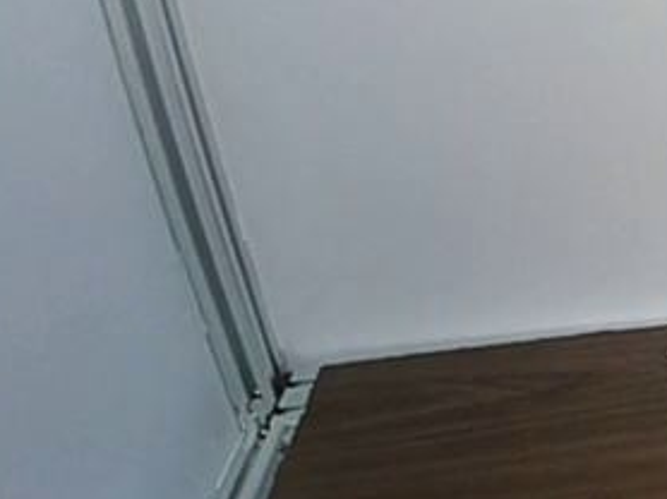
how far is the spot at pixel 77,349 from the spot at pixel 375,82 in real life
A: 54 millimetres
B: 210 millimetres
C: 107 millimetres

B

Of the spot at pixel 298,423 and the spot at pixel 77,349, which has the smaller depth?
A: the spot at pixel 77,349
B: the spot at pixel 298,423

A

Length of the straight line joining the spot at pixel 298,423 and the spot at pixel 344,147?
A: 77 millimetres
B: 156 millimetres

B

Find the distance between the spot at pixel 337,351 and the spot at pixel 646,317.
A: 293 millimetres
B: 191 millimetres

B

